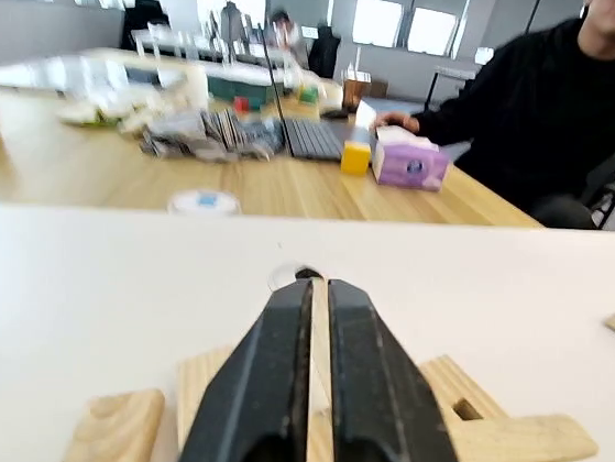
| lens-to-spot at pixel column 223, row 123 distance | 69.4 centimetres |
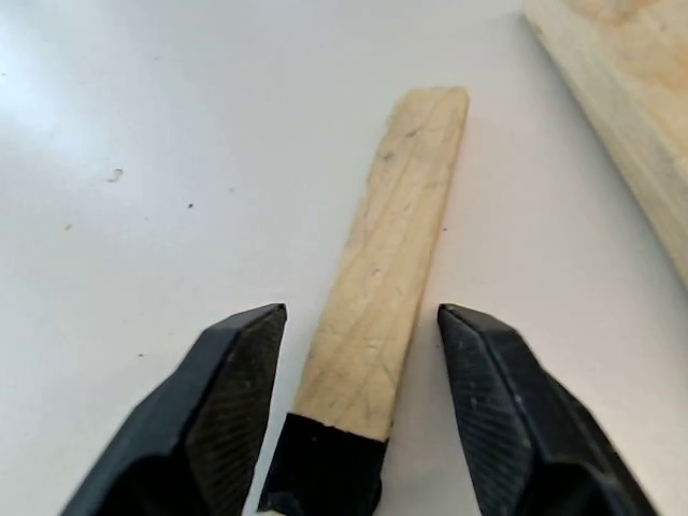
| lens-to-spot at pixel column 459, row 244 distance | 10.9 centimetres |
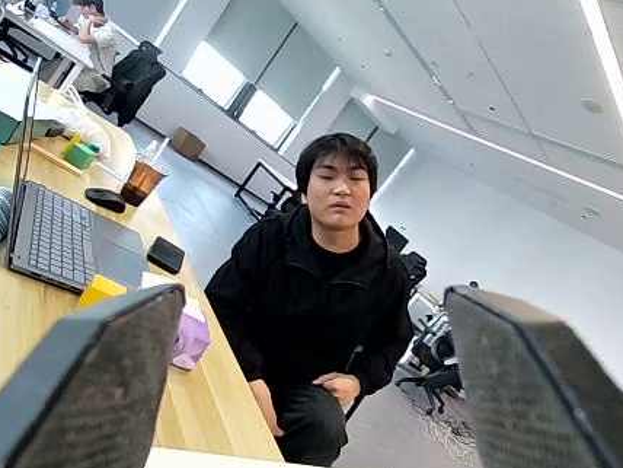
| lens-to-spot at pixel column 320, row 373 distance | 108.0 centimetres |
